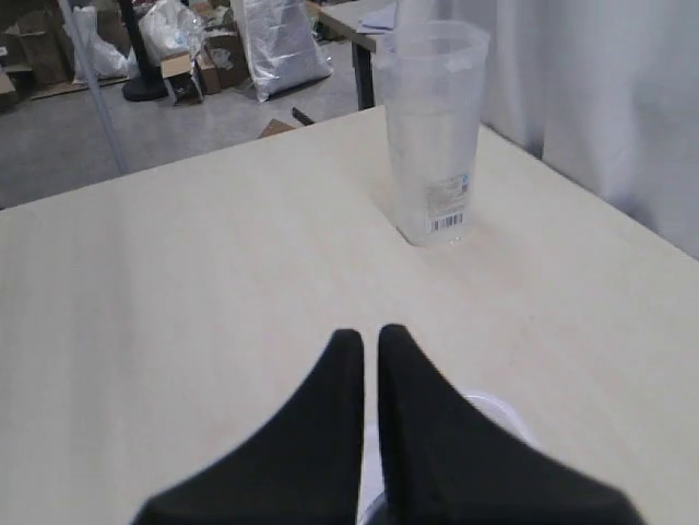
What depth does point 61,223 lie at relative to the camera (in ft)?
1.929

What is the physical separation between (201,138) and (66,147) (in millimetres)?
705

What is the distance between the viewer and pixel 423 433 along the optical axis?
0.247 ft

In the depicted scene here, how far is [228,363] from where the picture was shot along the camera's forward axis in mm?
406

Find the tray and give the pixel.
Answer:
[498,413]

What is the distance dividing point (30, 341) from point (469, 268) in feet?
1.218

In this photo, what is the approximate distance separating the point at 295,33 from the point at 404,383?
316.6 centimetres

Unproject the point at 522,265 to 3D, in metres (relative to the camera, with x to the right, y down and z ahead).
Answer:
(0.148, 0.021, 0.459)

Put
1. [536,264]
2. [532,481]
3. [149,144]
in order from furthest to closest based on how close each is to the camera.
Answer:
[149,144] > [536,264] > [532,481]

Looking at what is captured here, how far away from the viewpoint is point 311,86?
3180mm

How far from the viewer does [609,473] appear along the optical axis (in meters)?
0.314

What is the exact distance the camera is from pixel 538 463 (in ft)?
0.220

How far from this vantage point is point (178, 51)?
314.8 centimetres

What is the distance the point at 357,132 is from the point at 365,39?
0.435 metres

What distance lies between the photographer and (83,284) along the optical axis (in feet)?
1.641

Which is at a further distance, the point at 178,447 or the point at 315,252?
the point at 315,252

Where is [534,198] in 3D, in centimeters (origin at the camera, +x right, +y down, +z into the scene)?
(18.4, -4.1, 53.5)
